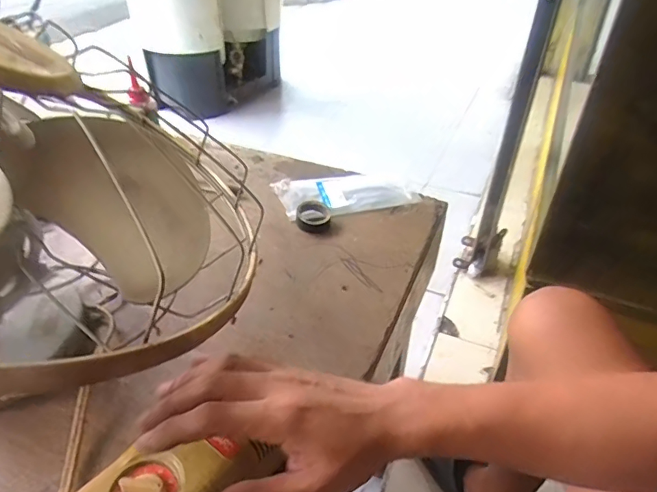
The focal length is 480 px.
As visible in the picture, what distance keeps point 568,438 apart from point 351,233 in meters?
0.338

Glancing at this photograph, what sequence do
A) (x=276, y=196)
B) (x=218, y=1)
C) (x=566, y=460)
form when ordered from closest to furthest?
(x=566, y=460)
(x=276, y=196)
(x=218, y=1)

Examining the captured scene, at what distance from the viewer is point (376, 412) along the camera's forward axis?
321mm

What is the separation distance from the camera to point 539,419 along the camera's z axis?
1.095ft

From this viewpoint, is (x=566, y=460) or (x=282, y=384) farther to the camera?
(x=566, y=460)

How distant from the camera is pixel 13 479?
0.359m

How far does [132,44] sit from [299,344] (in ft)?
7.576

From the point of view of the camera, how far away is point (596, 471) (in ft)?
1.117

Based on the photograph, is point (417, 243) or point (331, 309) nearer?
point (331, 309)

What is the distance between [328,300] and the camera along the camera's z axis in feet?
1.685

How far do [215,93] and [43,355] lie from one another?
2.228 metres

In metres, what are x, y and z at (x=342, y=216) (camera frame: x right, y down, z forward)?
(0.018, -0.038, 0.628)

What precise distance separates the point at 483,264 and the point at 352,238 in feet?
2.513

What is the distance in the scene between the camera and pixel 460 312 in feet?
3.872

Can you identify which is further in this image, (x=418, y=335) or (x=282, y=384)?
(x=418, y=335)

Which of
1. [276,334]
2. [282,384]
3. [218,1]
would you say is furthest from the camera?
[218,1]

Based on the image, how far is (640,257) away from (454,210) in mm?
1218

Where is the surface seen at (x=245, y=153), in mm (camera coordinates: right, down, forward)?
(-132, -147, 764)

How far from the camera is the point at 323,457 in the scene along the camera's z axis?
0.292 metres

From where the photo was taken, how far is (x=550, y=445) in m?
0.340

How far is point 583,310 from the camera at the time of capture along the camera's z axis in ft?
1.472

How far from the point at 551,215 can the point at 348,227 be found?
30.7 centimetres

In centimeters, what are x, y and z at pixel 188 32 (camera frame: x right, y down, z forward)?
(-63.0, -96.5, 218.0)
